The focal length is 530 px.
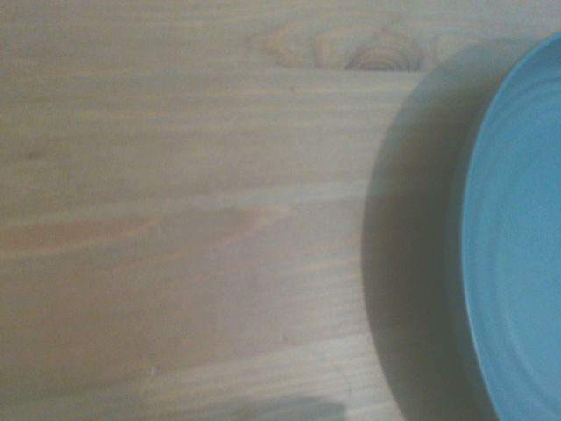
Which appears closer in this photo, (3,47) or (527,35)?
(3,47)

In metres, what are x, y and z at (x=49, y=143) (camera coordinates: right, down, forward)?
(-0.067, -0.020, 0.156)

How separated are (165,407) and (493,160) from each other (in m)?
0.149

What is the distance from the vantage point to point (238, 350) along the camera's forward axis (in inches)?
6.56

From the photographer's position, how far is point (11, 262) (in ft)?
0.485

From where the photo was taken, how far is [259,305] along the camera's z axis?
6.75 inches

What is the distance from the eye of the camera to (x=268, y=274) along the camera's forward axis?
0.572ft

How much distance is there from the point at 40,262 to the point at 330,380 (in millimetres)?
97

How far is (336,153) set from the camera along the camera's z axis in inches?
7.50

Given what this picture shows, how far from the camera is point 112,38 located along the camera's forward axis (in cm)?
16.8

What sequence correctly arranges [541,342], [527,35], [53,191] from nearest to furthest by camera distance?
[53,191], [541,342], [527,35]

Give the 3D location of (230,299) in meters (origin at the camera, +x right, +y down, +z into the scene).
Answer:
(-0.016, 0.028, 0.168)

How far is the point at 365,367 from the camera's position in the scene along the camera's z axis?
0.182 m

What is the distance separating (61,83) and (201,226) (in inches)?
2.34

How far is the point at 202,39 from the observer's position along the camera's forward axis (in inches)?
7.02

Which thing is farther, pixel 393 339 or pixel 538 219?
pixel 538 219

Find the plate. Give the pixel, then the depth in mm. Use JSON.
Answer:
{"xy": [517, 245], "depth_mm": 209}

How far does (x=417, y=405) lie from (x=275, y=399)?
2.09 inches
